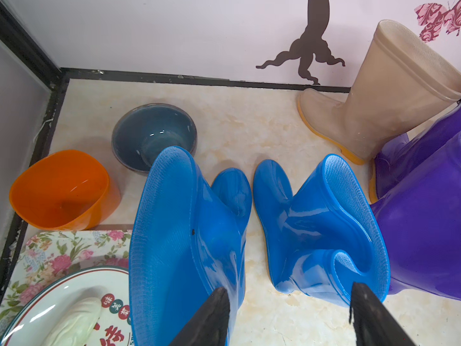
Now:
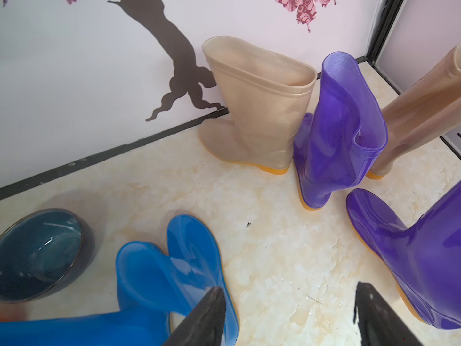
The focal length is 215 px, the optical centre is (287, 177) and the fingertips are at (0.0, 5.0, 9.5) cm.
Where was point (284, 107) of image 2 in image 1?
[420, 104]
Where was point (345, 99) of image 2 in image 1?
out of view
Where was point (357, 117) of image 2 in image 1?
out of view
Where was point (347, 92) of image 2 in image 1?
out of view
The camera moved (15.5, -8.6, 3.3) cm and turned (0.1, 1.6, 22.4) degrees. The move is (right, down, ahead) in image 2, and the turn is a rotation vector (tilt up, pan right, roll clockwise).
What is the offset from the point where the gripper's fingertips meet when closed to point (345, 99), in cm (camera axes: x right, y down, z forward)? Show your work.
In image 1: out of view, so can't triangulate
Depth ~ 28.9 cm
Right of the camera ~ 7.7 cm
Down from the camera ~ -9.8 cm
From the fingertips = (right, down, depth) - fingertips = (7.7, -9.8, 28.9) - (0.0, 5.0, 9.5) = (7.7, -14.8, 19.4) cm
Would the fingertips close on that exact spot? no
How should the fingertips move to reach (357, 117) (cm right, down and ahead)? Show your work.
In image 1: out of view, so can't triangulate
Depth ~ 27.7 cm
Right of the camera ~ 9.0 cm
Down from the camera ~ -7.3 cm
From the fingertips = (right, down, depth) - fingertips = (9.0, -7.3, 27.7) - (0.0, 5.0, 9.5) = (9.0, -12.3, 18.2) cm
Would the fingertips close on that exact spot? no
